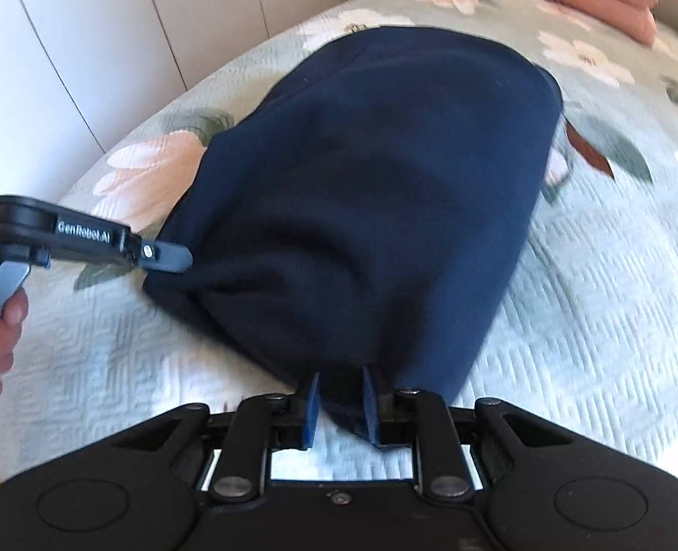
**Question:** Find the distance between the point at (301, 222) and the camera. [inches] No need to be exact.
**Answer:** about 8 inches

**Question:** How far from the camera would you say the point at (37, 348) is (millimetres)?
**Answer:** about 238 millimetres

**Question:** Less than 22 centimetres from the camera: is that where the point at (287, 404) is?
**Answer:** yes

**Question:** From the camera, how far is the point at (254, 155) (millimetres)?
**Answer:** about 250 millimetres

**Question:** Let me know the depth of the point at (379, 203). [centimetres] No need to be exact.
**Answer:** about 22 centimetres

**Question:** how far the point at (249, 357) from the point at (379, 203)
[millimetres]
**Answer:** about 123 millimetres

